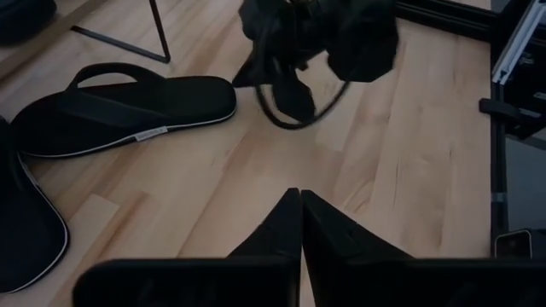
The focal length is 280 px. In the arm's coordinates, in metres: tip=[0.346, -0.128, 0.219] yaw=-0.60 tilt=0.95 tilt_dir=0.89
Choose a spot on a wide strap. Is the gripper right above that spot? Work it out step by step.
Wide strap: pixel (82, 105)
Where the gripper would land: (260, 290)
Offset right in the image: about -0.238 m
Offset up in the image: about 0.203 m
Image right, in the arm's axes = (cos(yaw), sin(yaw)) = (cos(-0.60), sin(-0.60)) = (0.825, -0.565)
Image up, in the arm's axes = (-sin(yaw), cos(yaw)) = (0.565, 0.825)
Move = offset right * image right + offset up * image up = -0.238 * (0.825, -0.565) + 0.203 * (0.565, 0.825) = (-0.082, 0.302) m
Target = tip + move = (0.346, -0.128) + (-0.082, 0.302) = (0.264, 0.174) m
Distance to move = sqrt((-0.082)^2 + 0.302^2) = 0.313 m
Lined up (within 0.02 m)? 0.313 >= 0.02, so no
